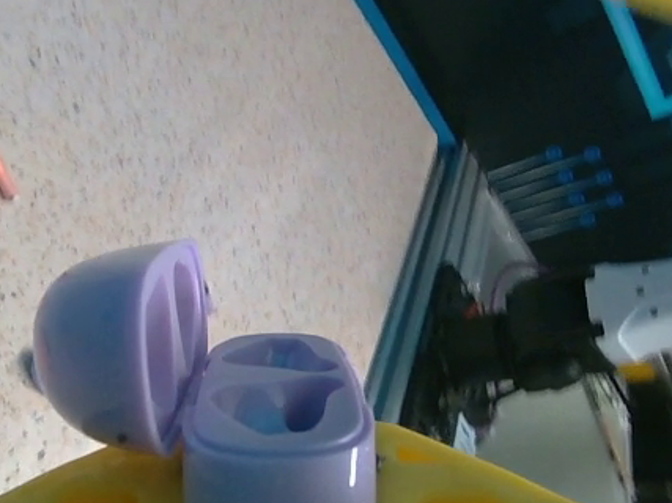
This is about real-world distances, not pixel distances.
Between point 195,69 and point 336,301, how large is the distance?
7.89 inches

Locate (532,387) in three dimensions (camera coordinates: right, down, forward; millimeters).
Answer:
(156, 109, 511)

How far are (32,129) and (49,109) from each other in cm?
1.8

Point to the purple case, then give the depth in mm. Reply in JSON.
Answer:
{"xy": [277, 447], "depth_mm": 56}

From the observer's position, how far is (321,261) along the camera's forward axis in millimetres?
475

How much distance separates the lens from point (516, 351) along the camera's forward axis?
1.673 feet

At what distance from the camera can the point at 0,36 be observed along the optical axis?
0.29 m

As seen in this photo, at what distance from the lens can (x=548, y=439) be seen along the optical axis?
763 millimetres

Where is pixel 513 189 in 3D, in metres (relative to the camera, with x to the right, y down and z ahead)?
(0.227, -0.081, 0.813)

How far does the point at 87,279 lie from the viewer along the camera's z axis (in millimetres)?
64

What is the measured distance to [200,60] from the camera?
41.8 centimetres

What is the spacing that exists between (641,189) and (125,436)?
0.81 metres

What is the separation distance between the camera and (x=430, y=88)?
2.469ft

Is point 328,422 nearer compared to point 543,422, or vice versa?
point 328,422

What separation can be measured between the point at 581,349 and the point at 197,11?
1.255 feet

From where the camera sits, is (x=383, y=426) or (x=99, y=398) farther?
(x=383, y=426)

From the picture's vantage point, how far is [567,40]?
676mm

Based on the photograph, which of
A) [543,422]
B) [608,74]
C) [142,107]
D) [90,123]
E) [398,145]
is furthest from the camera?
[543,422]
